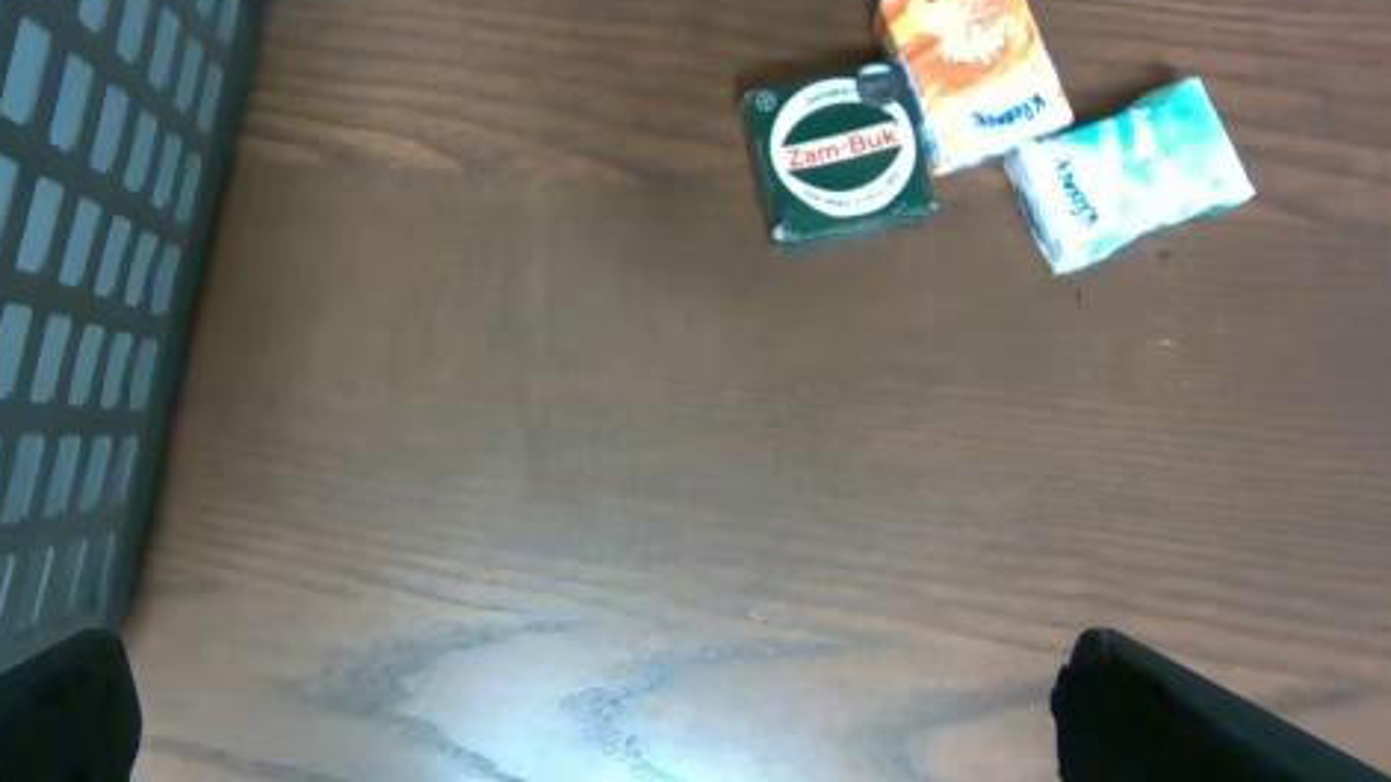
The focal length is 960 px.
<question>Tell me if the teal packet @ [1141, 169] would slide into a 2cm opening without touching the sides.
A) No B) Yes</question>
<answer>A)</answer>
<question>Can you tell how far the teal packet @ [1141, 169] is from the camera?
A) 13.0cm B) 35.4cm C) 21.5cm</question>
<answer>B)</answer>
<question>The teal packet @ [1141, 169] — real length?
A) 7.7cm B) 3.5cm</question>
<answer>A)</answer>
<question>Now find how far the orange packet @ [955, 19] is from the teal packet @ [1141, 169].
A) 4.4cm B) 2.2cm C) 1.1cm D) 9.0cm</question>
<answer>D)</answer>
